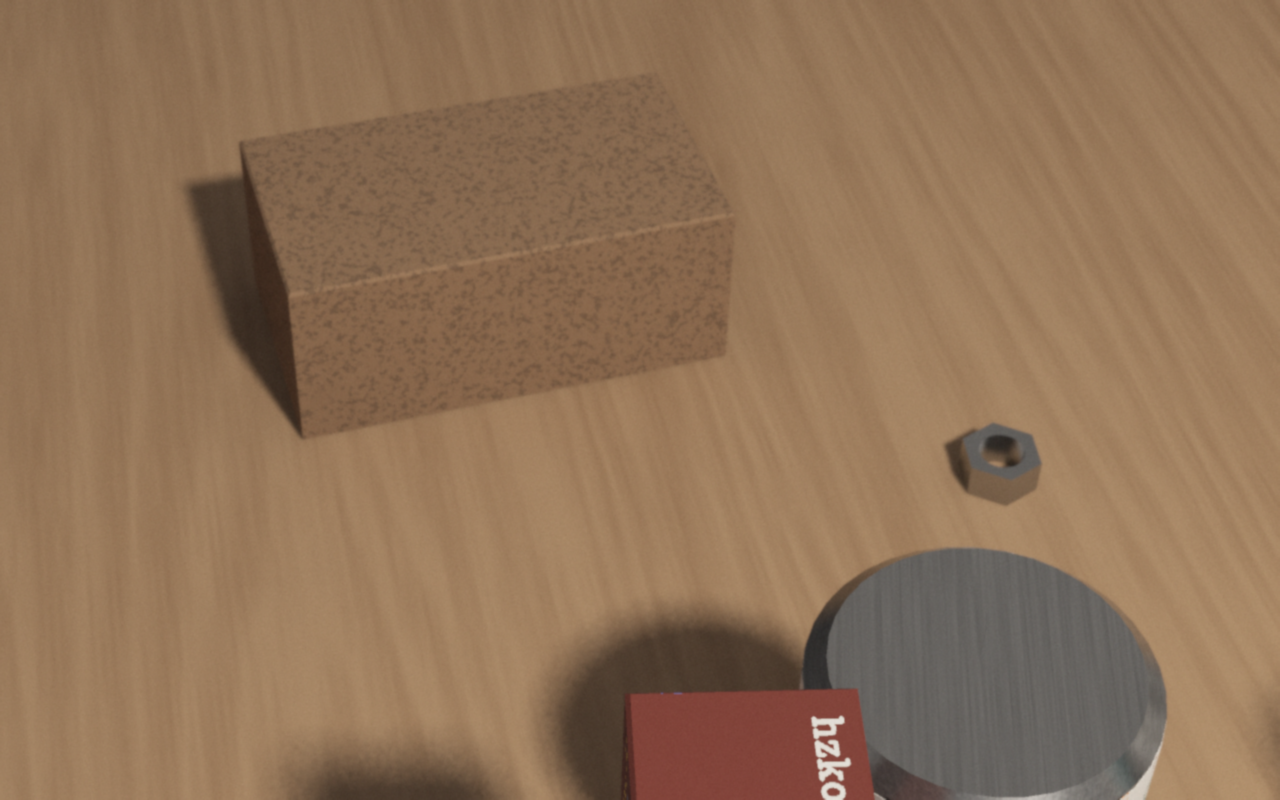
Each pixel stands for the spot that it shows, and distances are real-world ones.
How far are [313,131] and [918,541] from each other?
0.665 ft

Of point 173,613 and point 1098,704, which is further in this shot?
point 173,613

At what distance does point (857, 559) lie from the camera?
0.590 meters

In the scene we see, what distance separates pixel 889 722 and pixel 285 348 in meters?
0.267

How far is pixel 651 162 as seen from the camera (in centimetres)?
62.4

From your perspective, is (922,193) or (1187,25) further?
(1187,25)

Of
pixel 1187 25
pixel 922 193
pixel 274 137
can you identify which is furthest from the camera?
pixel 1187 25

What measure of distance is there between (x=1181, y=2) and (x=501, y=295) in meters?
0.311

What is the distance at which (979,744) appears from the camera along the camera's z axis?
39.3 cm

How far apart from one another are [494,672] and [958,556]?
0.169 meters

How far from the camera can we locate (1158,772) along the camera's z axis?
542 millimetres

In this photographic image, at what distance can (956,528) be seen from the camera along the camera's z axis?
59.9 cm

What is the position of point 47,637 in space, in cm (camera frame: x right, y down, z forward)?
(-14.8, 5.9, 56.3)

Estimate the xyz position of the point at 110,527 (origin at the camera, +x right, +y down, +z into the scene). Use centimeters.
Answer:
(-13.9, 3.3, 59.0)

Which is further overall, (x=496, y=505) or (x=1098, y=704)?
(x=496, y=505)

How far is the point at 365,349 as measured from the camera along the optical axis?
0.600 meters

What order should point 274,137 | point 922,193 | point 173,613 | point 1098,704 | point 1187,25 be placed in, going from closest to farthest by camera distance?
1. point 1098,704
2. point 173,613
3. point 274,137
4. point 922,193
5. point 1187,25

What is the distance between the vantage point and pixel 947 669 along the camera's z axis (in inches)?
15.96

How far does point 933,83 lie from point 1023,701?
38.0 cm

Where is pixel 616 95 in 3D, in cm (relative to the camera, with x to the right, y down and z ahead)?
(-0.7, -8.7, 64.6)

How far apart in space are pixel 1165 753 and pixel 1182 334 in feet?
0.512

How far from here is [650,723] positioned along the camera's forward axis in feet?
1.139

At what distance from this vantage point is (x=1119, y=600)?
22.91 inches
